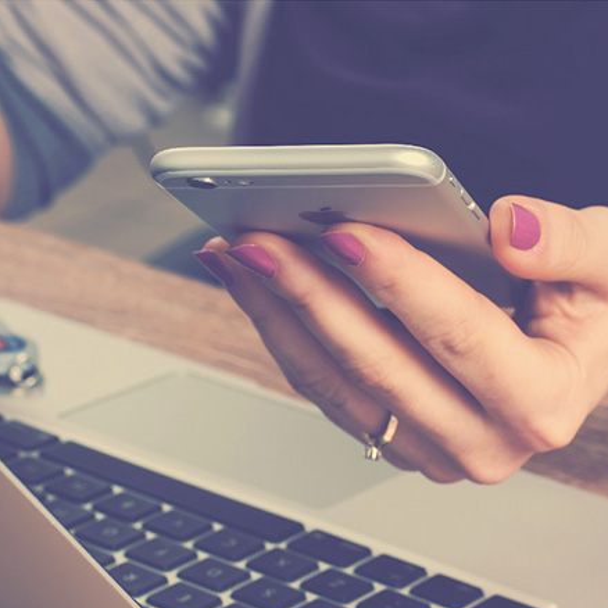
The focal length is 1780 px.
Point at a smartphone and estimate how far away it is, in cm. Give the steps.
Location: (339, 197)
Endpoints: (153, 161), (489, 228)
Span in pixels = √((489 − 153)² + (228 − 161)²) = 343 px
Real span ≈ 7.6 cm
Distance from the camera = focal length × real span ÷ span in pixels = 1780 × 7.6 ÷ 343 = 39.4 cm
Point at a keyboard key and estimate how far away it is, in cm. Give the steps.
Location: (175, 492)
Endpoints: (47, 450), (297, 533)
Span in pixels = √((297 − 47)² + (533 − 450)²) = 263 px
Real span ≈ 7.0 cm
Distance from the camera = focal length × real span ÷ span in pixels = 1780 × 7.0 ÷ 263 = 47.4 cm
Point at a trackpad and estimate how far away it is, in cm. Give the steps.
Location: (236, 437)
Endpoints: (67, 412), (394, 474)
Span in pixels = √((394 − 67)² + (474 − 412)²) = 333 px
Real span ≈ 9.9 cm
Distance from the camera = focal length × real span ÷ span in pixels = 1780 × 9.9 ÷ 333 = 52.9 cm
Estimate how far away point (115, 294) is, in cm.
65.8
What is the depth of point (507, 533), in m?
0.480
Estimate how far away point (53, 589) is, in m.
0.371
